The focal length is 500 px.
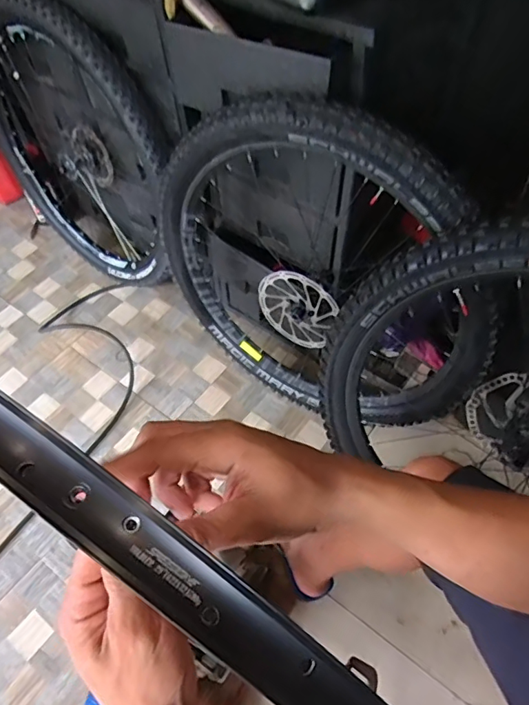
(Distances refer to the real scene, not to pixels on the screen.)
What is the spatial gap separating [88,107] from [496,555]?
4.114 ft

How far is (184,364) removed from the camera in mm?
1333

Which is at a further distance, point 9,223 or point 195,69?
point 9,223

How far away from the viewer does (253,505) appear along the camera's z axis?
29.3cm

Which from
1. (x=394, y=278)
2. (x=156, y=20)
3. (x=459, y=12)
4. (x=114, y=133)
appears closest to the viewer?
(x=394, y=278)

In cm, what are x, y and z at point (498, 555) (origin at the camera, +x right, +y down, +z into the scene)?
(16.8, 14.6, 34.9)

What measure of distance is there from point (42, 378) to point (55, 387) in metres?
0.046

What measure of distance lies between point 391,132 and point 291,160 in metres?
0.263

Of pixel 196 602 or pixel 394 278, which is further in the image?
pixel 394 278

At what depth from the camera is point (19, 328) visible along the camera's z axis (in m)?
1.426

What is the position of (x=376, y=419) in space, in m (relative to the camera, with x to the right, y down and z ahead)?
(0.244, 0.147, 1.079)

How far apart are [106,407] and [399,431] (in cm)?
71.3

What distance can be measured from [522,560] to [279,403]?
91.3 cm

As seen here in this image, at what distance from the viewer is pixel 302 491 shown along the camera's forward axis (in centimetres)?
30.3

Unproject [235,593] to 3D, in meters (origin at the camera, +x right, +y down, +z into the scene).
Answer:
(-0.015, 0.124, 0.254)

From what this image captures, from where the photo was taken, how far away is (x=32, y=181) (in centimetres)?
148.0

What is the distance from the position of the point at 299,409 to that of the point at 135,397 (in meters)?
0.425

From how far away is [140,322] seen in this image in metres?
1.412

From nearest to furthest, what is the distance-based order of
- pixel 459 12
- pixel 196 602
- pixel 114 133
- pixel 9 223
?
pixel 196 602 < pixel 459 12 < pixel 114 133 < pixel 9 223

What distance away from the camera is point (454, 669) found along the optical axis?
87.3cm

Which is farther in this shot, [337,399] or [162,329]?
[162,329]

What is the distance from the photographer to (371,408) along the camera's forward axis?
1.088 meters

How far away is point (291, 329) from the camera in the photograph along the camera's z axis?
0.995 meters
